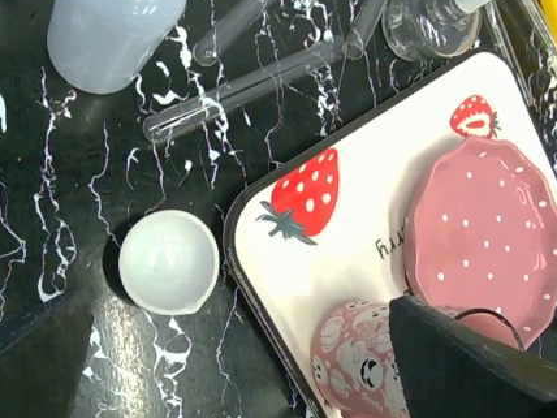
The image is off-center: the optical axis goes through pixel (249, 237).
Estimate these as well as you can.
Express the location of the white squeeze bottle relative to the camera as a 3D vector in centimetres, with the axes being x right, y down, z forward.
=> (-6.3, -10.0, 23.3)
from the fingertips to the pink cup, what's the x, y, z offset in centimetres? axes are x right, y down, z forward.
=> (7.2, 5.7, 17.8)
